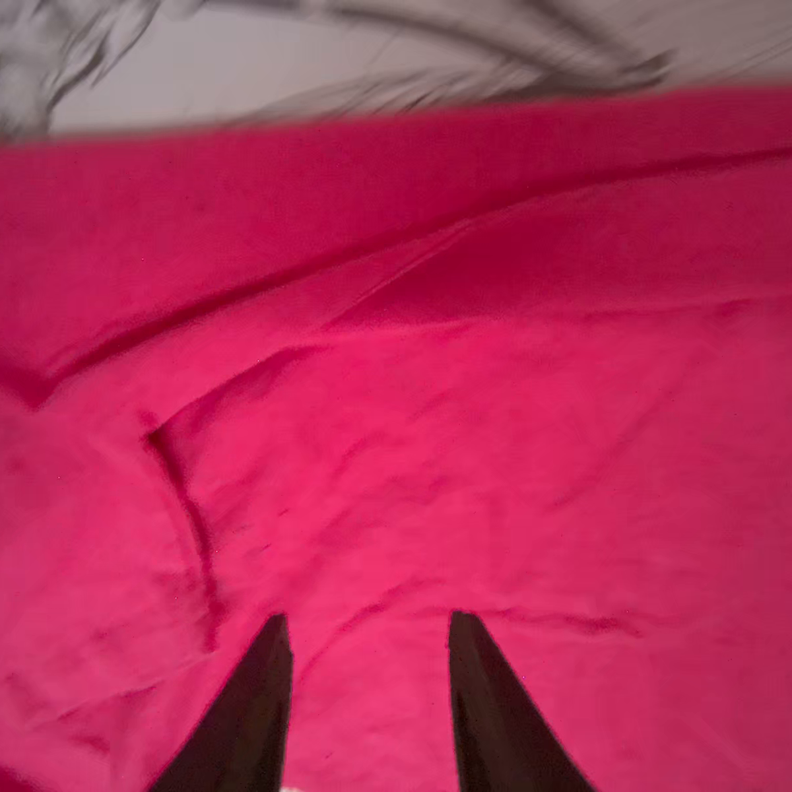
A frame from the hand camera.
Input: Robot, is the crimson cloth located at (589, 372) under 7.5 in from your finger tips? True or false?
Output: true
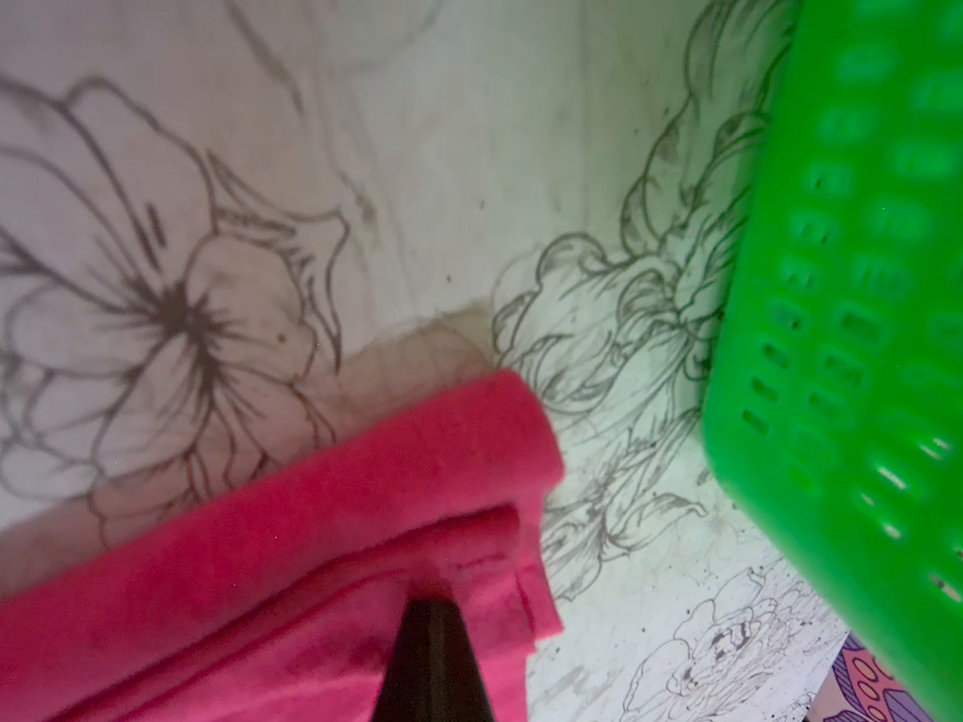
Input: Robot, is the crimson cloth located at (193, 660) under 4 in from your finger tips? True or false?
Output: true
